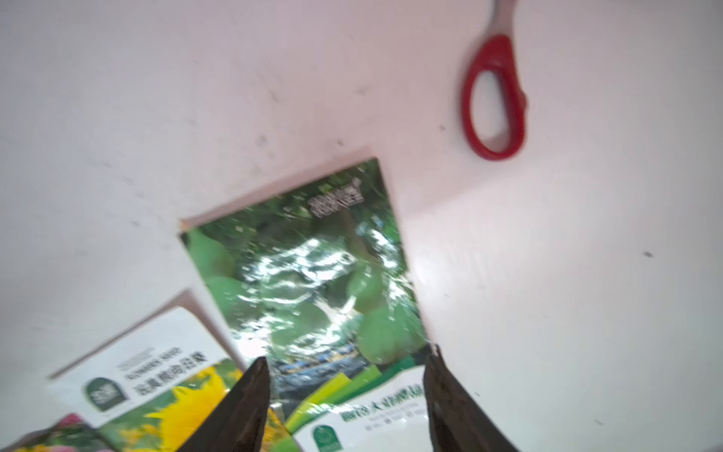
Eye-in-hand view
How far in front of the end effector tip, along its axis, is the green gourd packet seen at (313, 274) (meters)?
0.063 m
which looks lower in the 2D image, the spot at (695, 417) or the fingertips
the spot at (695, 417)
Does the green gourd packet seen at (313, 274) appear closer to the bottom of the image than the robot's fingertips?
no
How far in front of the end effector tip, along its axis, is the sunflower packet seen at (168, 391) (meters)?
0.042 m
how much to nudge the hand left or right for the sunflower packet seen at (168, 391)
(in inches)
4.8 in left
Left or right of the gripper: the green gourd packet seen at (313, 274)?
left
